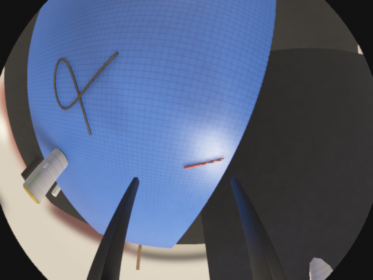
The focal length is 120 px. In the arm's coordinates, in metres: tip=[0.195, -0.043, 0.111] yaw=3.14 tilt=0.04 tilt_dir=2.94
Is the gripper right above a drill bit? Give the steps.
Drill bit: pixel (203, 163)
Spot straight below the gripper: (183, 150)
Gap right in the picture ≈ 0.032 m
Gap up in the picture ≈ -0.026 m
Picture right, in the arm's axes = (cos(yaw), sin(yaw)) = (cos(3.14), sin(3.14)) = (-1.000, 0.002)
Picture up, in the arm's axes = (-sin(yaw), cos(yaw)) = (-0.002, -1.000)
Move = gap right · picture right + gap up · picture up = 0.032 · (-1.000, 0.002) + (-0.026) · (-0.002, -1.000) = (-0.032, 0.026) m
Goal = tip + move = (0.195, -0.043) + (-0.032, 0.026) = (0.163, -0.017) m
Distance to move = √((-0.032)² + 0.026²) = 0.041 m
Lined up (within 0.02 m)? 0.041 ≥ 0.02, so no
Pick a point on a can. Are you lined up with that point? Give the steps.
Can: pixel (56, 168)
Spot straight below the gripper: (183, 150)
Gap right in the picture ≈ -0.273 m
Gap up in the picture ≈ -0.020 m
Picture right, in the arm's axes = (cos(yaw), sin(yaw)) = (cos(3.14), sin(3.14)) = (-1.000, 0.002)
Picture up, in the arm's axes = (-sin(yaw), cos(yaw)) = (-0.002, -1.000)
Move = gap right · picture right + gap up · picture up = -0.273 · (-1.000, 0.002) + (-0.020) · (-0.002, -1.000) = (0.273, 0.019) m
Goal = tip + move = (0.195, -0.043) + (0.273, 0.019) = (0.468, -0.024) m
Distance to move = √(0.273² + 0.019²) = 0.274 m
Lined up (within 0.02 m)? 0.274 ≥ 0.02, so no
